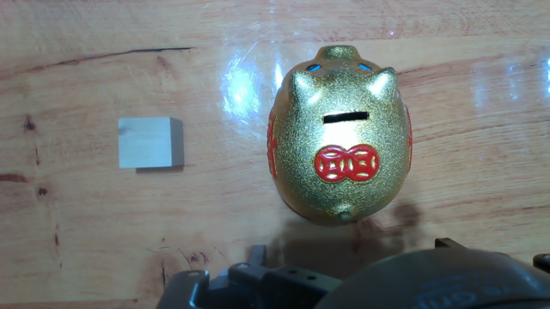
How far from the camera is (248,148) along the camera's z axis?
42.8 cm

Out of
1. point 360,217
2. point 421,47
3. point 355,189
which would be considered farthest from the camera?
point 421,47

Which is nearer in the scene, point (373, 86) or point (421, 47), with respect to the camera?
point (373, 86)

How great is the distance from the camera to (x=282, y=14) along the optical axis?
42.3cm

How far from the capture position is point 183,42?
0.42 m

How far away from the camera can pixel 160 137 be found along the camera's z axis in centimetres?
37.9

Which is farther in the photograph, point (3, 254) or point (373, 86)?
point (3, 254)

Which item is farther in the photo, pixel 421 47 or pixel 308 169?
pixel 421 47

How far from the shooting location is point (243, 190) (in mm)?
429

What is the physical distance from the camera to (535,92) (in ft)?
1.39

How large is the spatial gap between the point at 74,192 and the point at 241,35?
251 mm

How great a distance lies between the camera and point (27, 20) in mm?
424

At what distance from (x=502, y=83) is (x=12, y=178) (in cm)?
54.6

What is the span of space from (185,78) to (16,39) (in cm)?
18.9

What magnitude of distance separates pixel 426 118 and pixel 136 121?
0.996 feet

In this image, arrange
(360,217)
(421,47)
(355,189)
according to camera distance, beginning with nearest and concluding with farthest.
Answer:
(355,189) → (360,217) → (421,47)

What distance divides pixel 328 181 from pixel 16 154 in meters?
0.35

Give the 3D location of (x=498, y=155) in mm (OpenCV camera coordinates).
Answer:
(238, 0, 426)

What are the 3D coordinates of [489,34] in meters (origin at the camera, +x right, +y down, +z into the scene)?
(0.226, -0.131, 0.423)

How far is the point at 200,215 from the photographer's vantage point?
43.0cm

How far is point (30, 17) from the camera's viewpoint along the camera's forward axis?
42.4cm

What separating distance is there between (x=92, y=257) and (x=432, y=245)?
37.6cm

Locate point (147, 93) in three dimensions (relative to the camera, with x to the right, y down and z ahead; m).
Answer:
(-0.145, -0.069, 0.426)
